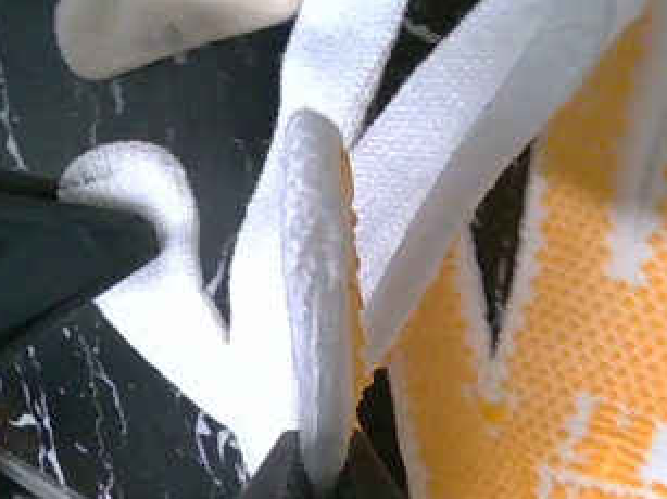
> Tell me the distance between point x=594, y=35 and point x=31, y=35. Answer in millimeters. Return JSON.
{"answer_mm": 212}
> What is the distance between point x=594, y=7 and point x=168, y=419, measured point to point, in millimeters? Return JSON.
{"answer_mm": 221}
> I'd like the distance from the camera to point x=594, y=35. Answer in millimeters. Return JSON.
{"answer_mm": 161}
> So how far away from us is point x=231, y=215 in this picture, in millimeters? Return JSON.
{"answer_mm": 270}
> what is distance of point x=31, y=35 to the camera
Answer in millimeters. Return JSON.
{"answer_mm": 304}
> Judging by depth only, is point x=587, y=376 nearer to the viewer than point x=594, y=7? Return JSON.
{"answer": false}
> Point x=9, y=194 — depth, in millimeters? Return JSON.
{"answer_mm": 203}
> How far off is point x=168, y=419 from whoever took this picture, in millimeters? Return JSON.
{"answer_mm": 317}
